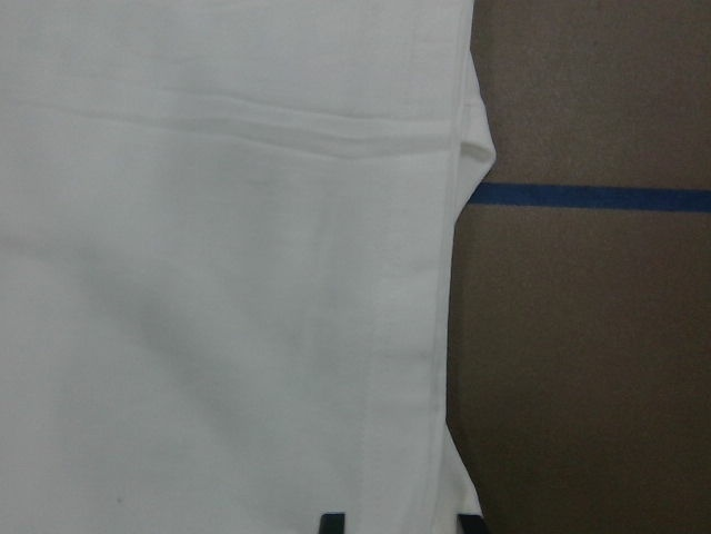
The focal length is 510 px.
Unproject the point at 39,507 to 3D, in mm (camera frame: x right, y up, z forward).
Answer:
(-118, -90, 190)

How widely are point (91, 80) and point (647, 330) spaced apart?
27.1 centimetres

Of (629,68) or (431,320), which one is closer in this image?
(431,320)

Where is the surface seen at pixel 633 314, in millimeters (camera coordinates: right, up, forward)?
(106, -19, 196)

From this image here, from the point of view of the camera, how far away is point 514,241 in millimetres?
209

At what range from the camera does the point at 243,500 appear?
185mm

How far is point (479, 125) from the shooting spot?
0.225 m

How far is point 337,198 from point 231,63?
0.294 ft

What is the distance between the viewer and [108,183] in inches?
9.09

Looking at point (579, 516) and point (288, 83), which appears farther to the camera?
point (288, 83)

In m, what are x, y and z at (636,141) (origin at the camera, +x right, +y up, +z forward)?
(0.118, 0.052, 0.218)

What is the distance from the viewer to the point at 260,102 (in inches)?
9.38

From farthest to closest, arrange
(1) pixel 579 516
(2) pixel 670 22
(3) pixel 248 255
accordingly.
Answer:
1. (2) pixel 670 22
2. (3) pixel 248 255
3. (1) pixel 579 516

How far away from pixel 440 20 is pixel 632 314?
0.158 metres

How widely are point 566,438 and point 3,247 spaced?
0.799ft

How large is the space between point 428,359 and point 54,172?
18.7 cm

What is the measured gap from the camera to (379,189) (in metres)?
0.219

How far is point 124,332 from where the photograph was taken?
0.679 ft

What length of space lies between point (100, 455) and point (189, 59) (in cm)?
18.1

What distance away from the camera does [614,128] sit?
0.723 ft

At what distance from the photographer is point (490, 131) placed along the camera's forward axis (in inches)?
8.86

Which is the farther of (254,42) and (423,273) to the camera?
(254,42)

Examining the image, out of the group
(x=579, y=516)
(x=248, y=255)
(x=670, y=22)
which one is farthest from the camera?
(x=670, y=22)
